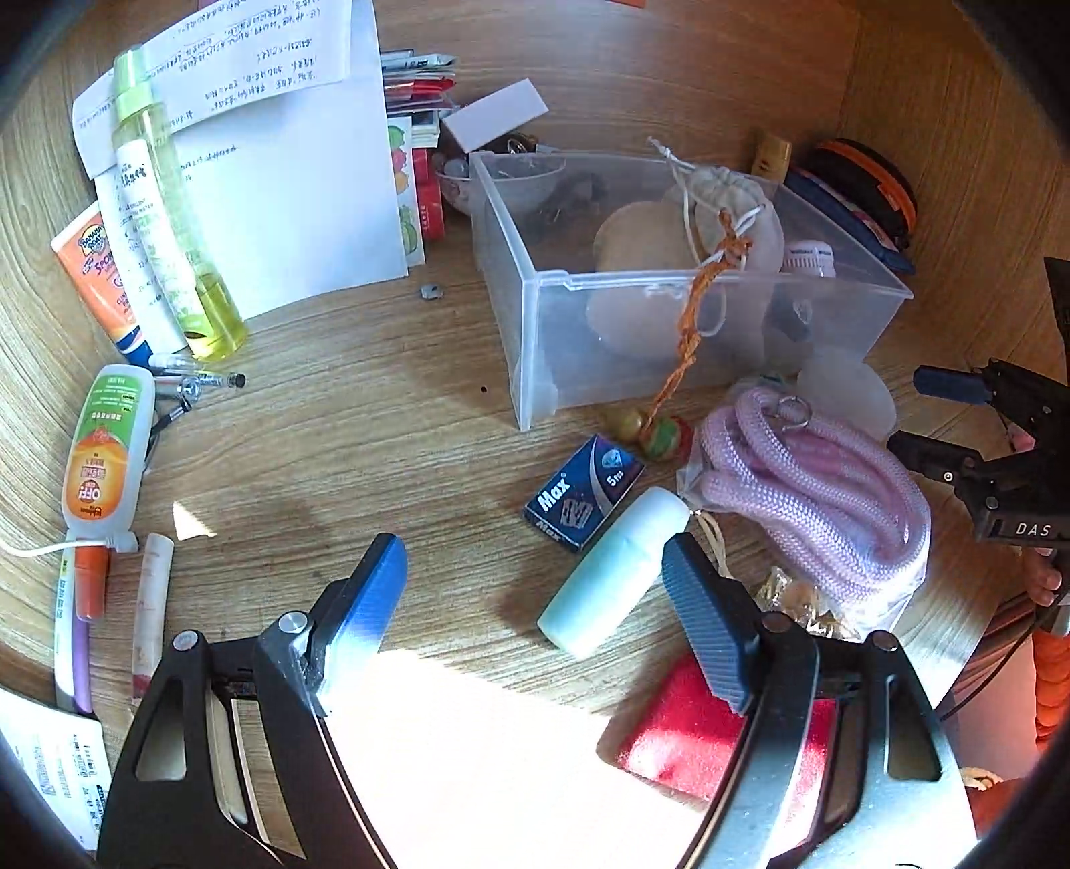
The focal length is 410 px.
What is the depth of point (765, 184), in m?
0.256
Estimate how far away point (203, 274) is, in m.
0.178
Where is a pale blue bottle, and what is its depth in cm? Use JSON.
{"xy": [612, 571], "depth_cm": 13.2}
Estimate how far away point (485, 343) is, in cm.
21.7
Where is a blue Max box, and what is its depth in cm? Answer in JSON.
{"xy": [582, 491], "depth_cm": 15.8}
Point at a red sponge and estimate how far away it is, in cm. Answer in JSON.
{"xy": [696, 736], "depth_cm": 10.1}
